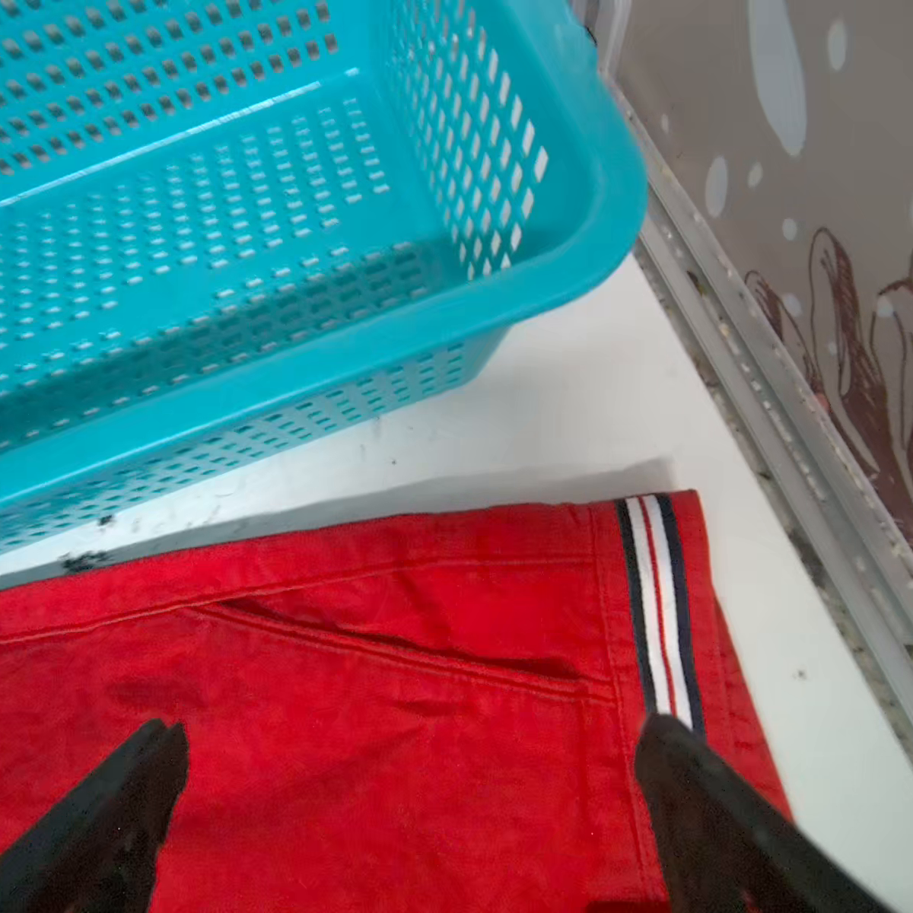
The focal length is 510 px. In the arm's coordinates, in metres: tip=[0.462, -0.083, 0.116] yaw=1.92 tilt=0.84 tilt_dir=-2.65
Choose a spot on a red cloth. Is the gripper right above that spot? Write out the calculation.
Red cloth: at (398, 676)
Where the gripper would land: (449, 699)
Error right in the picture ~ -0.019 m
Error up in the picture ~ 0.007 m
Picture right, in the arm's axes = (cos(yaw), sin(yaw)) = (cos(1.92), sin(1.92)) = (-0.342, 0.940)
Picture up, in the arm's axes = (-sin(yaw), cos(yaw)) = (-0.940, -0.342)
Move = error right * picture right + error up * picture up = -0.019 * (-0.342, 0.940) + 0.007 * (-0.940, -0.342) = (0.000, -0.020) m
Target = tip + move = (0.462, -0.083) + (0.000, -0.020) = (0.462, -0.103) m
Distance to move = sqrt(0.000**2 + (-0.020)**2) = 0.02000 m
Lined up (within 0.02 m)? 0.02000 >= 0.02, so no
